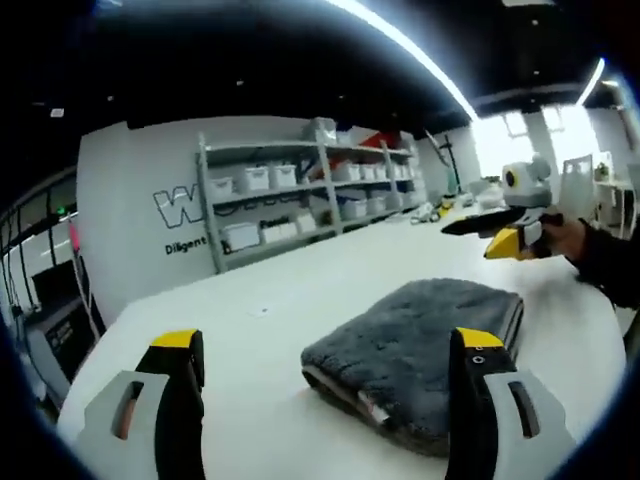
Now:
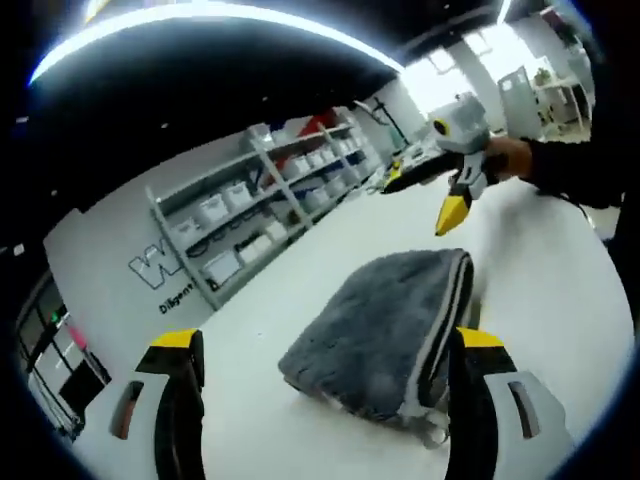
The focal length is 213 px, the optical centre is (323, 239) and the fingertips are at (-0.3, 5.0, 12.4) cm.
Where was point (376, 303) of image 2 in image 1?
[431, 320]
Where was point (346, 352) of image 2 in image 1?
[397, 359]
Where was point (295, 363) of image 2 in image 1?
[337, 355]
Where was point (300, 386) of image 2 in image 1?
[328, 381]
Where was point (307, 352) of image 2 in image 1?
[353, 347]
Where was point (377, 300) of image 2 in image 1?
[432, 317]
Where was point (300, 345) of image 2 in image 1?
[343, 337]
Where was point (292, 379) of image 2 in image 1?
[321, 372]
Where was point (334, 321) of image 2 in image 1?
[384, 324]
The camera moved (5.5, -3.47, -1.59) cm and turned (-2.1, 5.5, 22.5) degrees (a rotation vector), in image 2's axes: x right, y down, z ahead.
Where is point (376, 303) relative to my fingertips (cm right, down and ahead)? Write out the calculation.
In image 1: (431, 320)
Lens distortion: too large to triangulate
Depth ≈ 19.5 cm
Right of the camera ≈ 5.1 cm
Down from the camera ≈ 6.2 cm
From the fingertips = (right, down, depth) - fingertips = (5.1, 6.2, 19.5) - (-0.3, 5.0, 12.4) = (5.4, 1.2, 7.1) cm
Would the fingertips close on that exact spot? no
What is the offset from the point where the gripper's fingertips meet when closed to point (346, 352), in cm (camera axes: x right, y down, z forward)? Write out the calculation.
In image 1: (397, 359)
Lens distortion: too large to triangulate
Depth ≈ 15.4 cm
Right of the camera ≈ 1.9 cm
Down from the camera ≈ 9.1 cm
From the fingertips = (right, down, depth) - fingertips = (1.9, 9.1, 15.4) - (-0.3, 5.0, 12.4) = (2.2, 4.1, 3.0) cm
Would the fingertips close on that exact spot? no
